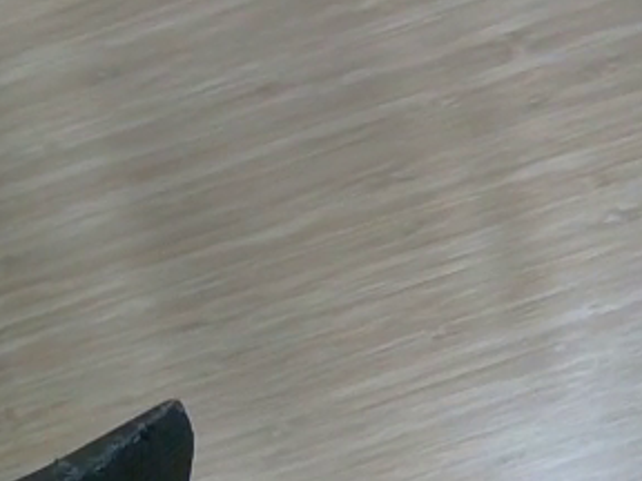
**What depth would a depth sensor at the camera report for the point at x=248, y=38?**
38.5 centimetres.

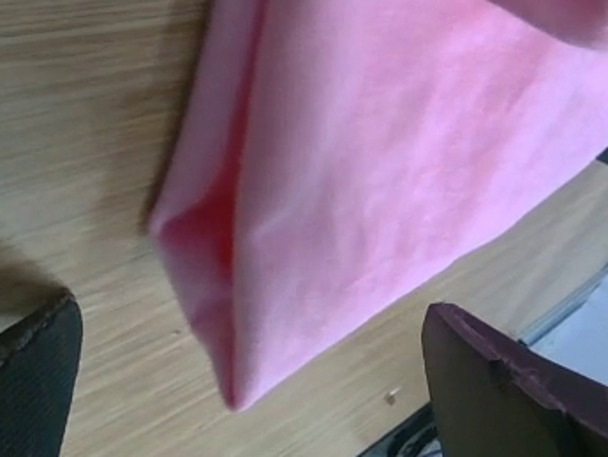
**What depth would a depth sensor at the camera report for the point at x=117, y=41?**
10.9 centimetres.

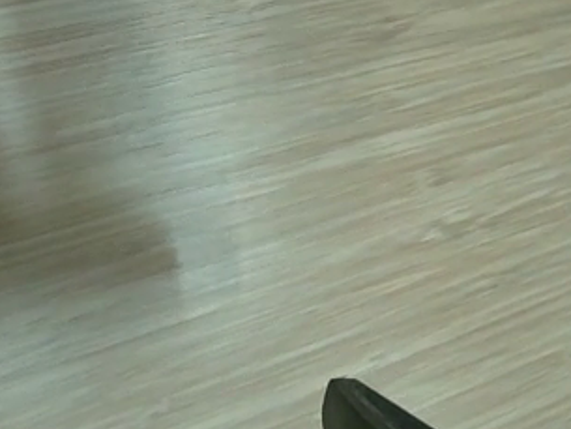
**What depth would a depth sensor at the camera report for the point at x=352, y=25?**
17.3 centimetres.

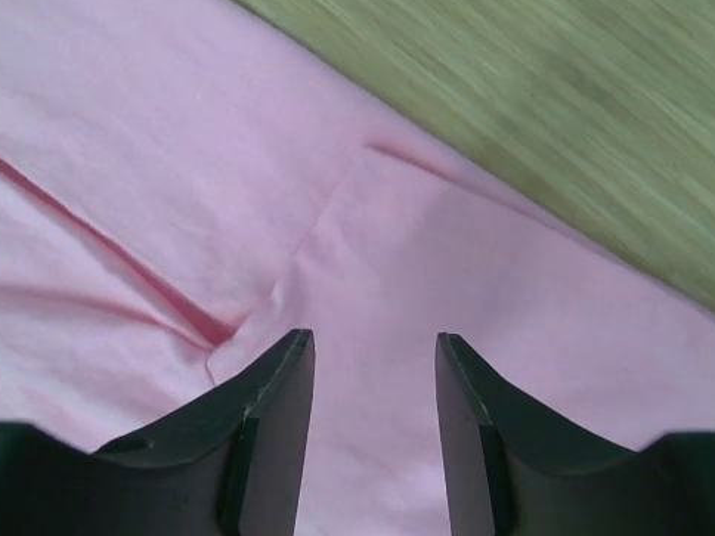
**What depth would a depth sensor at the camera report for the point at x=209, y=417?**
8.9 centimetres.

